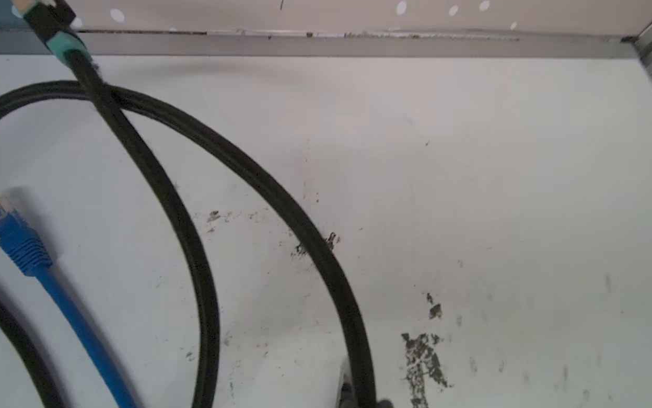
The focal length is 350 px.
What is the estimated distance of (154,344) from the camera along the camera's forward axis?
0.621ft

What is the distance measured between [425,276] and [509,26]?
263 millimetres

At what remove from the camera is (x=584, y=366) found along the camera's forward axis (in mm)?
198

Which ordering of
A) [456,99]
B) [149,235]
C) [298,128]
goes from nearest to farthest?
[149,235]
[298,128]
[456,99]

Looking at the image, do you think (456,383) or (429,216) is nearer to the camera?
(456,383)

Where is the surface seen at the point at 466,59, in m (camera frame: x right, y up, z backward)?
(0.120, 0.114, -0.290)

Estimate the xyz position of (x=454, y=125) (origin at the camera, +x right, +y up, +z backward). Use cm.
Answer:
(10.0, 5.6, -26.2)

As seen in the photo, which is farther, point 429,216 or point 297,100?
point 297,100

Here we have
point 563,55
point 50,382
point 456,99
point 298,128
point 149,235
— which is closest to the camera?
point 50,382

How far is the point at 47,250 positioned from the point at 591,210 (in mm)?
348

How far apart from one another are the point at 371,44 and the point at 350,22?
1.10 inches

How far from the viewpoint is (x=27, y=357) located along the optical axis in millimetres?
180

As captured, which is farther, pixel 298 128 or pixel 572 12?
pixel 572 12

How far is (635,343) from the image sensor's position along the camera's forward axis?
0.674ft

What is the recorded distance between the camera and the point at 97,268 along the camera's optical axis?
0.664 feet

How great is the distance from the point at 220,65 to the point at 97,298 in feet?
0.53

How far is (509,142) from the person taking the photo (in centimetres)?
26.1

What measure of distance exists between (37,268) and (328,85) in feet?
0.65

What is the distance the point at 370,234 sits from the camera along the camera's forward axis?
0.22 metres

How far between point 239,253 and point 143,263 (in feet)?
0.16

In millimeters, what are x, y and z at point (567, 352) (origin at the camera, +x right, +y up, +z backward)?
(152, -87, -200)

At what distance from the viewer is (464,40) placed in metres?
0.31

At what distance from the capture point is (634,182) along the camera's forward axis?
257 millimetres
